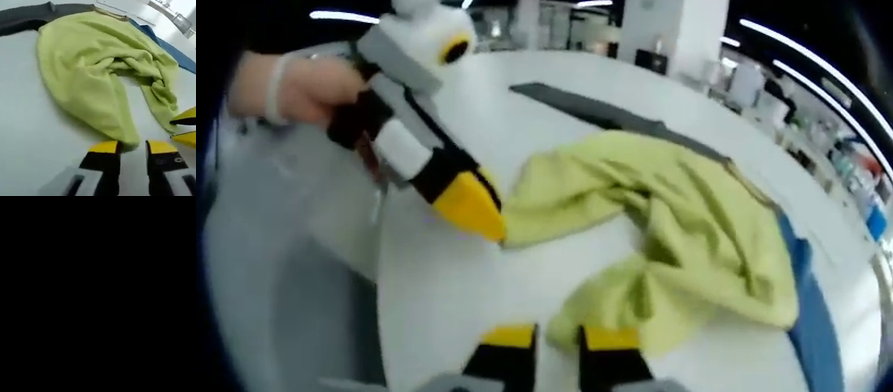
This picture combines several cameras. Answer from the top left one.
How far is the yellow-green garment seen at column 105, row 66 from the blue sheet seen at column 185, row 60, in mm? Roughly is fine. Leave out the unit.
373
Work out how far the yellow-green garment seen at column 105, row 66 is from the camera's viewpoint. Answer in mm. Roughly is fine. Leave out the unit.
153
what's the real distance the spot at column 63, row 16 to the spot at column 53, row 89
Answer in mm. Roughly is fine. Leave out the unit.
182
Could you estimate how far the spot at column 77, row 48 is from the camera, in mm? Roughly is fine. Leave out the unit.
177
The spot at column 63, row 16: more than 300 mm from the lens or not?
nope
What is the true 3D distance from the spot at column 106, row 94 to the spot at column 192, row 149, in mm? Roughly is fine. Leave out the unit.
175
